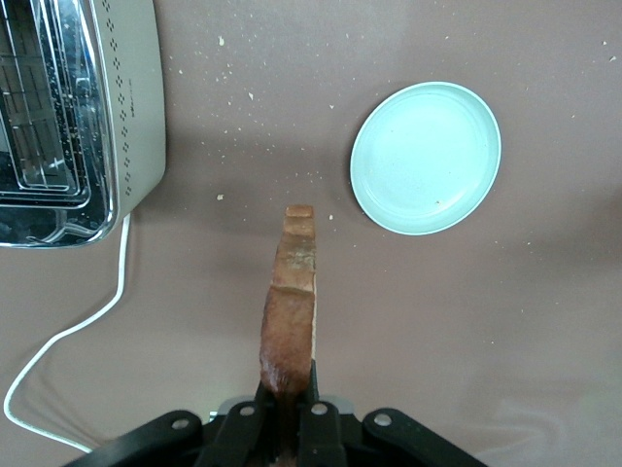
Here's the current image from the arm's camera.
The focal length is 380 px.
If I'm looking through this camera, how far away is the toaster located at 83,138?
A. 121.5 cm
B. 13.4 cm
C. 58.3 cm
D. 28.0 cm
D

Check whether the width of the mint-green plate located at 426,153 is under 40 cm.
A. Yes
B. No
A

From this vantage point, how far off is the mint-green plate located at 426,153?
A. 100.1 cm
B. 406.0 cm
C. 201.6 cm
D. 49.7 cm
D

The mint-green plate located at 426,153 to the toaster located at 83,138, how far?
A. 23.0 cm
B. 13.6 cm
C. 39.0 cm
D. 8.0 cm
C

